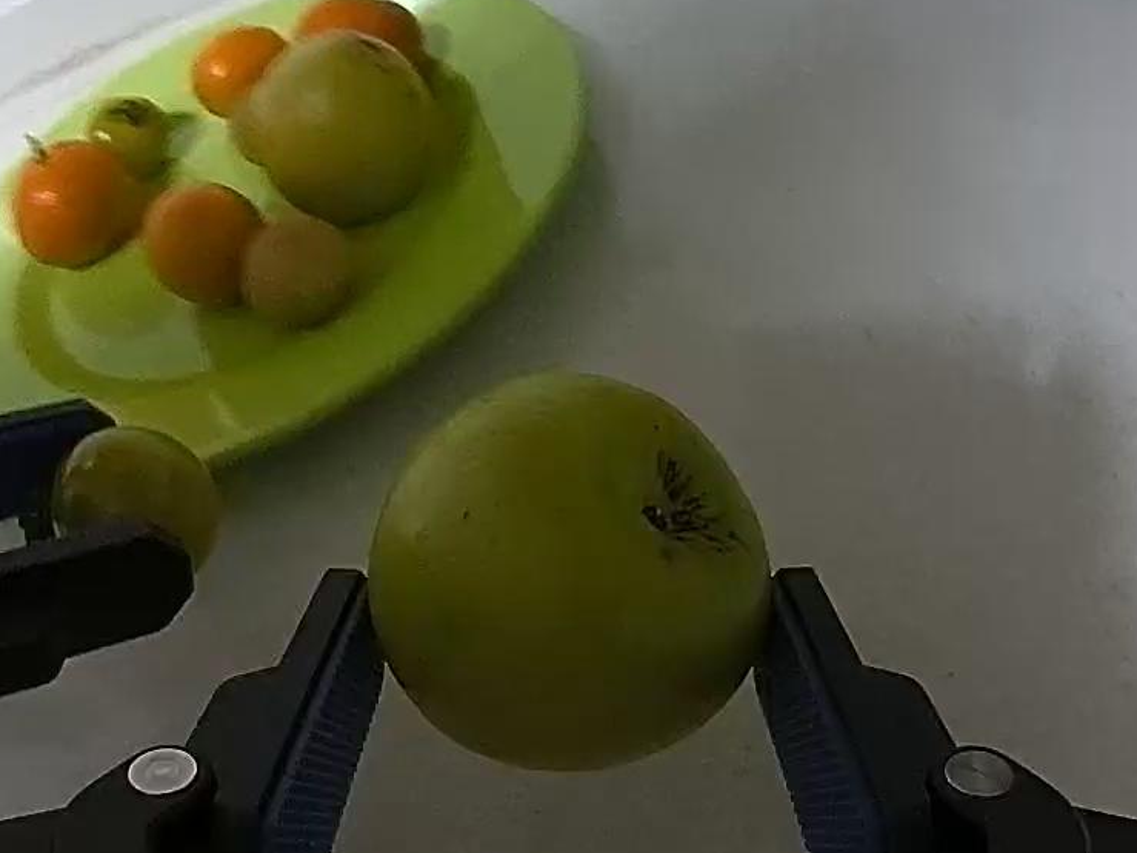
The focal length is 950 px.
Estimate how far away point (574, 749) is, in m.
0.10
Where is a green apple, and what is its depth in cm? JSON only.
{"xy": [566, 570], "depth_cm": 9.2}
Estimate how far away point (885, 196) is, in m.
0.23
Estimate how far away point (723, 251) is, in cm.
22.5
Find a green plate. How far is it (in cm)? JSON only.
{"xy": [11, 334], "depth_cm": 24.8}
